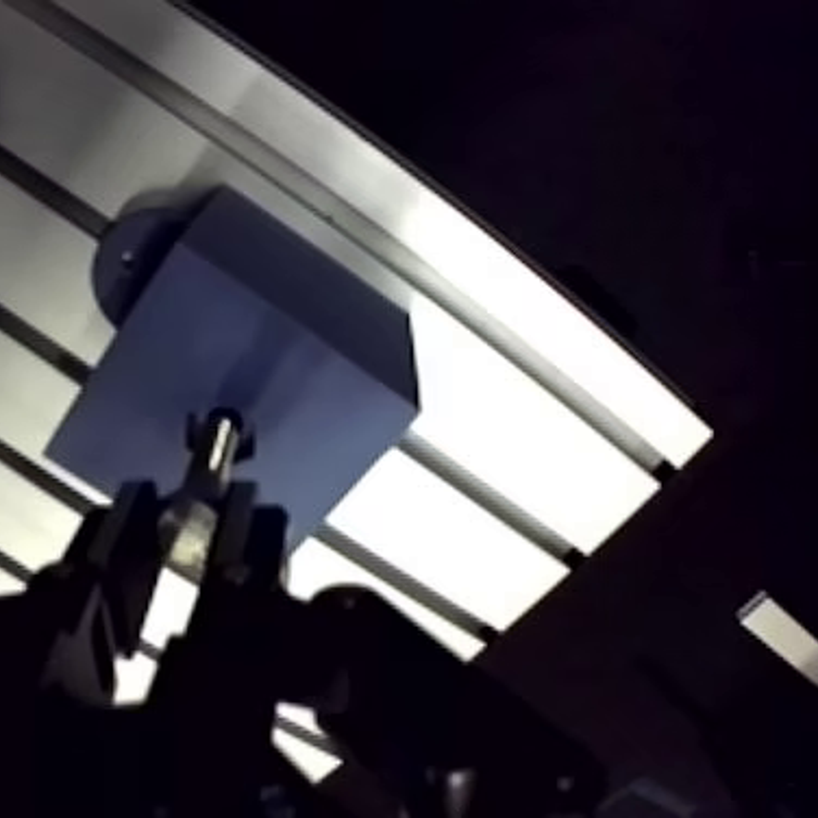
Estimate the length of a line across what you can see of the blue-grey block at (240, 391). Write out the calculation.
Physical size ≈ 7.3 cm
Edges: (129, 315), (362, 475)
Size in the image = √((362 − 129)² + (475 − 315)²) = 283 px
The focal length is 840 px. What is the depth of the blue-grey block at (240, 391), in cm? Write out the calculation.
Distance from the camera = focal length × physical size ÷ size in the image = 840 × 7.3 ÷ 283 = 21.7 cm
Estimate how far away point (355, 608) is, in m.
0.126
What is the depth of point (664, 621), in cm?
155.6
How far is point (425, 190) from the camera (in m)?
0.252
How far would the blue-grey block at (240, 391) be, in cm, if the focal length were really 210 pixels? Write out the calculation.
Distance from the camera = focal length × physical size ÷ size in the image = 210 × 7.3 ÷ 283 = 5.4 cm
